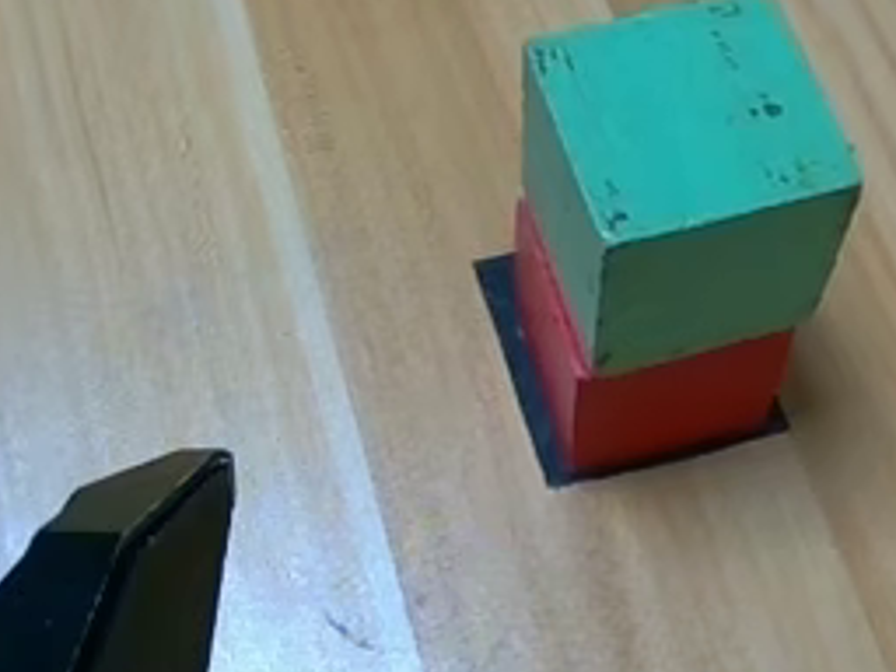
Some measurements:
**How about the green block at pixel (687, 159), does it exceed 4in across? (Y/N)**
N

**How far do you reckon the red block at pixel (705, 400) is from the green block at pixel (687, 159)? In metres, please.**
roughly 0.057m

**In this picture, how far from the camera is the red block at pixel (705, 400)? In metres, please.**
roughly 0.249m

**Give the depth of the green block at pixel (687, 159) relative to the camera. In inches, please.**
roughly 8.1in

